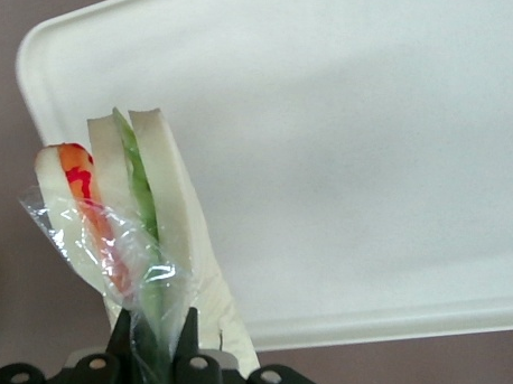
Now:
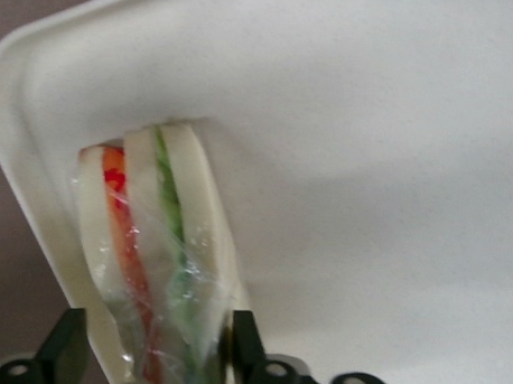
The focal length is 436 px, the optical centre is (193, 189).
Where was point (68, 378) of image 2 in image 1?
on the gripper
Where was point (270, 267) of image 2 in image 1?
[197, 180]
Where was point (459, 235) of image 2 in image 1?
[313, 158]
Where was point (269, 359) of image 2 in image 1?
on the gripper
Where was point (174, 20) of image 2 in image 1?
[133, 19]
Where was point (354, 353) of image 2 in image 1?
[255, 242]
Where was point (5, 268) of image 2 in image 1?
[25, 182]
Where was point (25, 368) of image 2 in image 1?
on the gripper
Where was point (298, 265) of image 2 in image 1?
[215, 179]
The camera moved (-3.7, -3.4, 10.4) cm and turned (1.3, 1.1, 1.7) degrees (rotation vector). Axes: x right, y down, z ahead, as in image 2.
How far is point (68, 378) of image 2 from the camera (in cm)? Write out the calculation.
Same point in image 1: it moves with the camera, so can't triangulate
Depth by eye: about 13.1 cm
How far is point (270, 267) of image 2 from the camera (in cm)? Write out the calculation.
Same point in image 1: (197, 180)
Lens distortion: small
With the camera's turn undone = (197, 180) rotated by (-1.3, -1.1, -1.7) degrees = (189, 190)
Shift in x = 189 - 270 = -81 px
Pixels from centre = 189 - 193 = -4 px
Depth = (focal length * move right - pixels from centre * move ahead) / shift = (436 * (-3.7) - (-4) * 10.4) / (-81) = (-1613.2 - (-41.6)) / (-81) = -1571.6 / (-81) = 19.4 cm
